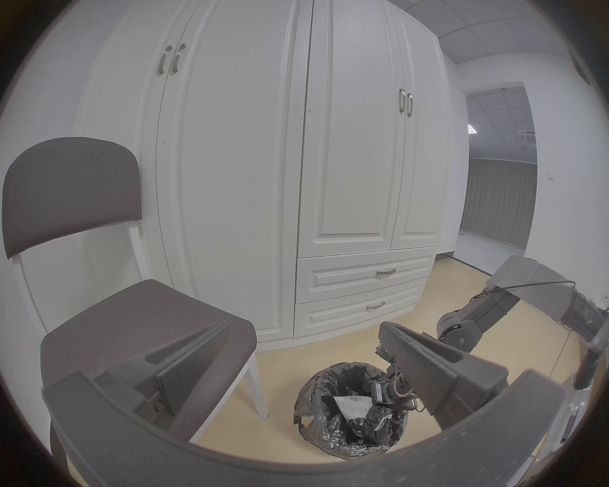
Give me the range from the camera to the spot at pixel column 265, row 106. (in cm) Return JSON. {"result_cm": 34.9}
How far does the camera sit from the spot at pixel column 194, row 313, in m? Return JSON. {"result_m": 0.254}
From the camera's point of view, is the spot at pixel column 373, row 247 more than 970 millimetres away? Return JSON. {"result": false}
